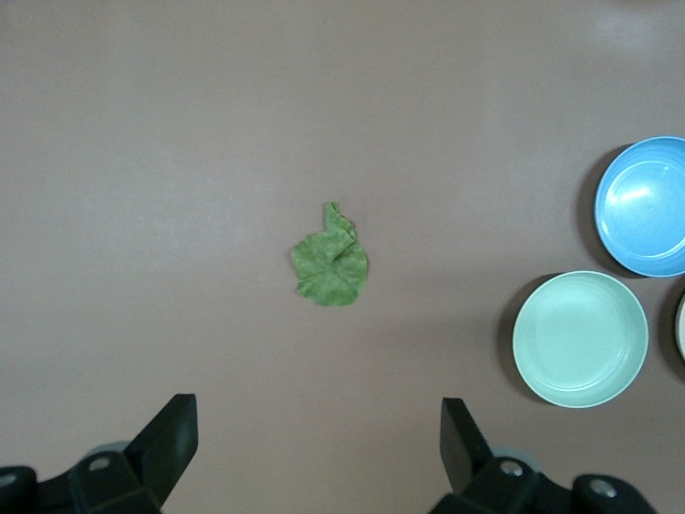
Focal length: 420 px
How far is the mint plate near <581, 337> from me, looking through this camera?
Answer:
60.5 centimeters
How far off is point <638, 206> from whoever took this picture?
Answer:
60.1 centimeters
Measure how far point <206, 277> and the mint plate near <581, 337> are from each other.
Answer:
55.1 centimeters
100 centimeters: is point <200, 157> farther than that from the camera? True or false?
Answer:
false
Estimate depth: point <52, 392>.
Answer:
58.4 centimeters
